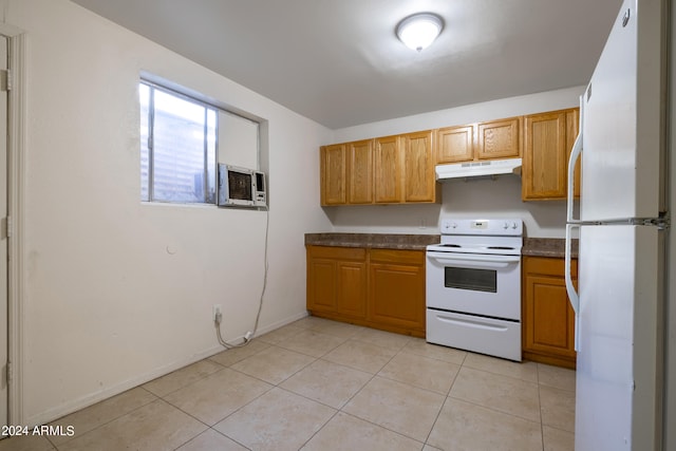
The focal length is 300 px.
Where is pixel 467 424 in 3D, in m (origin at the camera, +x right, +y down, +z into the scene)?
(0.72, 1.10, 1.65)

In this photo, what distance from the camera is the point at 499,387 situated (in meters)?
2.03

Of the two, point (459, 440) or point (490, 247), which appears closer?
point (459, 440)

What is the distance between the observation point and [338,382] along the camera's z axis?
2.08 meters

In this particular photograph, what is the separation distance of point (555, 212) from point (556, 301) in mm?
952

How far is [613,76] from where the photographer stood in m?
0.76

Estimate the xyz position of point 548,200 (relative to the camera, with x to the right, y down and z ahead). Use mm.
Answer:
(1932, -232, 2717)

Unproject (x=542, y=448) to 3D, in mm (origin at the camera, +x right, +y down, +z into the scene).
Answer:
(1015, 1107, 1472)

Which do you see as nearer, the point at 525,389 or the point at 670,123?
the point at 670,123

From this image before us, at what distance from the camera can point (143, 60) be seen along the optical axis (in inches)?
81.3

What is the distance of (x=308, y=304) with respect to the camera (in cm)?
359

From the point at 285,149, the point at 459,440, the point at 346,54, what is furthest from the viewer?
the point at 285,149

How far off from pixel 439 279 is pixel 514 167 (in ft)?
3.95

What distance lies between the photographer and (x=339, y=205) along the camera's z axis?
3.87 m

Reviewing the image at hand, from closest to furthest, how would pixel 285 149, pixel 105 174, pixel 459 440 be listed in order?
1. pixel 459 440
2. pixel 105 174
3. pixel 285 149

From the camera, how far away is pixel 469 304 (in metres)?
2.59

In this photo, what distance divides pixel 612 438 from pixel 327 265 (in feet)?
9.31

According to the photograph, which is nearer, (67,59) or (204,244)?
(67,59)

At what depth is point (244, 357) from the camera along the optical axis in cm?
246

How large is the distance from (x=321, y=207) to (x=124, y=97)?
237cm

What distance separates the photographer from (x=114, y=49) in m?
1.92

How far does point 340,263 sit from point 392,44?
2.14m

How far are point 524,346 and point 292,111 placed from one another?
323cm
